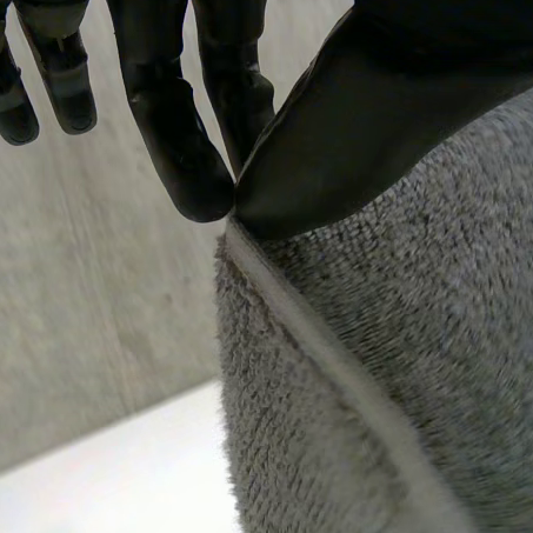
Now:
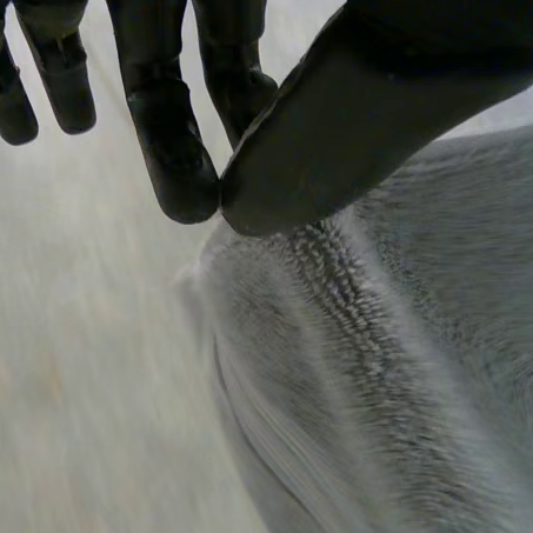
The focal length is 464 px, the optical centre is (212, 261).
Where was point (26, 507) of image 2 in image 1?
out of view
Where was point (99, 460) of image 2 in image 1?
out of view
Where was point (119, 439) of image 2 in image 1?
out of view
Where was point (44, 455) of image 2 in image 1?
out of view
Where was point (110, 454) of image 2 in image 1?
out of view
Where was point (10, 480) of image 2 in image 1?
out of view
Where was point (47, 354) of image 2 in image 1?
out of view
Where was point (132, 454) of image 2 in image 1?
out of view
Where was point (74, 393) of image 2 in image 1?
out of view
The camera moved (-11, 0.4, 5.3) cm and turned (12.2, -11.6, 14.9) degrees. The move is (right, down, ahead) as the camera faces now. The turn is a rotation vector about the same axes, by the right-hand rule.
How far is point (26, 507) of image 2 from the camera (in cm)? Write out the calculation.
Same point in image 1: out of view, so can't triangulate
Depth by eye ≈ 50.0 cm
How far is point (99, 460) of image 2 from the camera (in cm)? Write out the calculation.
Same point in image 1: out of view, so can't triangulate
Depth by eye ≈ 52.1 cm
